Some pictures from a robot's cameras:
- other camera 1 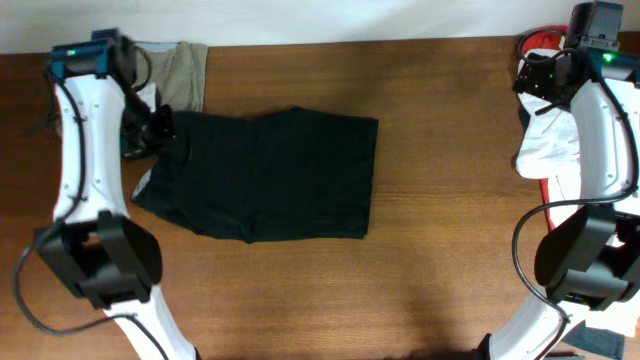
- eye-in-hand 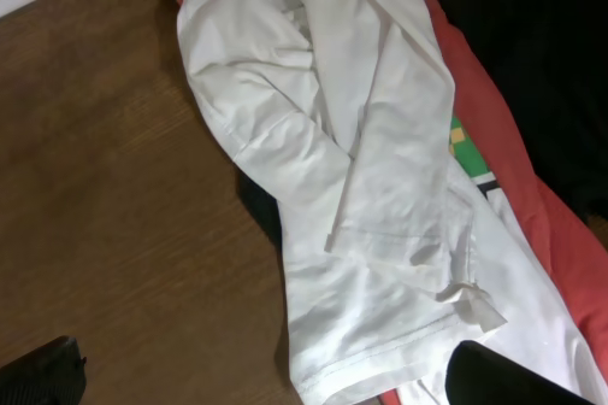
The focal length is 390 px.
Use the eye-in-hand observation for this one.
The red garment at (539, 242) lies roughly 26.3 centimeters from the fingertips.
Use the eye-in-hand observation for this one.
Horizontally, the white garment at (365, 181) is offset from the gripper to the right.
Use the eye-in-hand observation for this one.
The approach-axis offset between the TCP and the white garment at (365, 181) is 17.8 centimeters.
